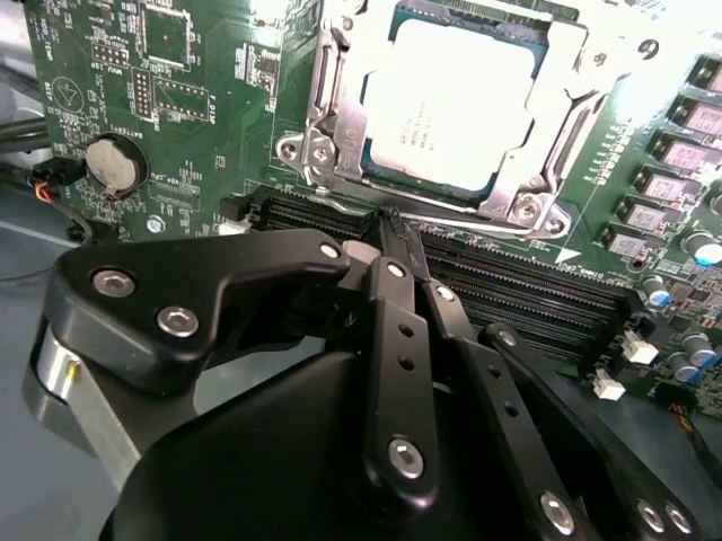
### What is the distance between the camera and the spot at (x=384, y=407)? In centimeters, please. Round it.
7 cm or so.

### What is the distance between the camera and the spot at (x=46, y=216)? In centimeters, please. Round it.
20 cm or so.

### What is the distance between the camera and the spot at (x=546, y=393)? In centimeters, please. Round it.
11 cm or so.

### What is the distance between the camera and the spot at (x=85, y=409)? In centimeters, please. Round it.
7 cm or so.

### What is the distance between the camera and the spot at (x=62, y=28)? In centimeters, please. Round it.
15 cm or so.

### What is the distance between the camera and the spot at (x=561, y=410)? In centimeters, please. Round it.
10 cm or so.

